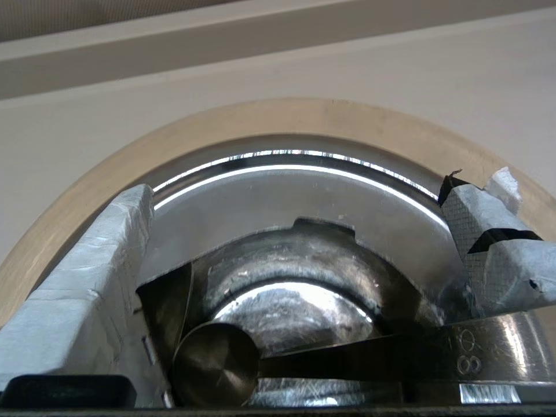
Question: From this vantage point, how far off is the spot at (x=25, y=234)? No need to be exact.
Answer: 17 centimeters

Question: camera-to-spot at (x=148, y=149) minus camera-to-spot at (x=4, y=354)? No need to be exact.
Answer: 13 centimeters

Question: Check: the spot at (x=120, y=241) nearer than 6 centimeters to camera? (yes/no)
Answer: no

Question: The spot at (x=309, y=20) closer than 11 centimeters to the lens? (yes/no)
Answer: no

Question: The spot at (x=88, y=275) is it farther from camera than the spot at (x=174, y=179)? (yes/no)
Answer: no

